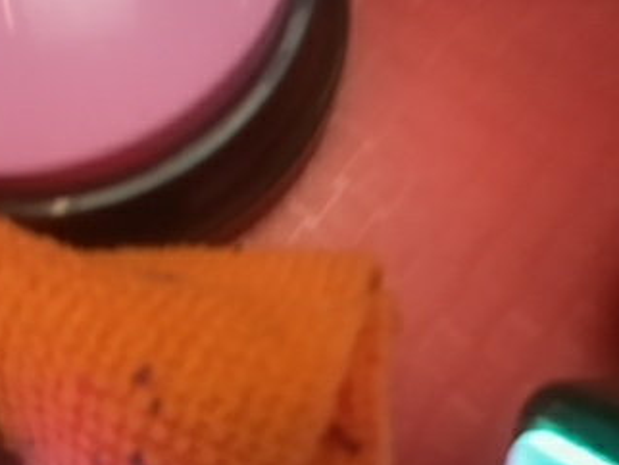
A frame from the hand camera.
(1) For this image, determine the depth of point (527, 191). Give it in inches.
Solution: 4.1 inches
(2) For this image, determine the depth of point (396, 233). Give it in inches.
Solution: 4.0 inches
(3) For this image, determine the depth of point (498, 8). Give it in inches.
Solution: 4.4 inches
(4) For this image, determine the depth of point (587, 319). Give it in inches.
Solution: 4.0 inches
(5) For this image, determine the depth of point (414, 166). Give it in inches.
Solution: 4.1 inches
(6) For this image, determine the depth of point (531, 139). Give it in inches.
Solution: 4.2 inches
